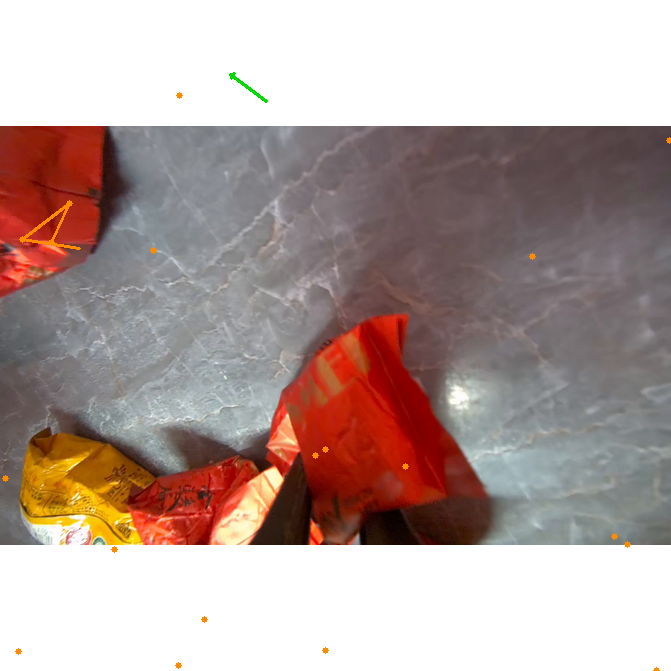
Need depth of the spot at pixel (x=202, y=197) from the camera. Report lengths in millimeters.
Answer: 97 millimetres.
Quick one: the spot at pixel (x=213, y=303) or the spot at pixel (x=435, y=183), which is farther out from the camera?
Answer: The spot at pixel (x=213, y=303).
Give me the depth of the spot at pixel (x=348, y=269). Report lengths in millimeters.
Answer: 91 millimetres.
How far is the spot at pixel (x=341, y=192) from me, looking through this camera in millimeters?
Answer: 84 millimetres.
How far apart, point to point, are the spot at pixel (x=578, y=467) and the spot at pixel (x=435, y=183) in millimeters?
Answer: 112 millimetres.
